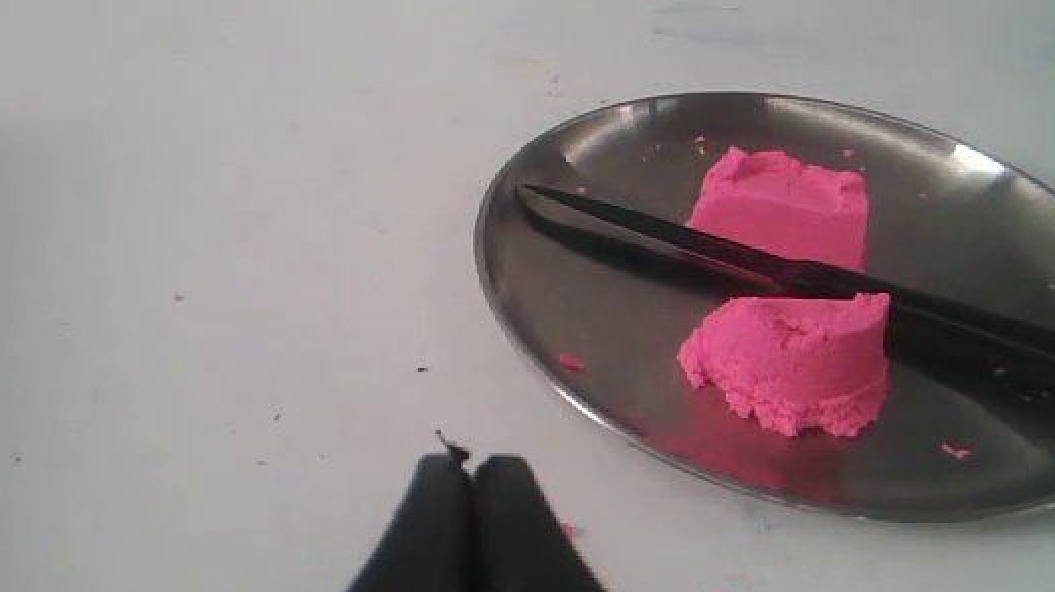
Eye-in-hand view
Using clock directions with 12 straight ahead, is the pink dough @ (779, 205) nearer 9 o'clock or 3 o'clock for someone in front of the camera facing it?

9 o'clock

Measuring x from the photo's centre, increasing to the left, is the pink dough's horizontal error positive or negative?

Negative

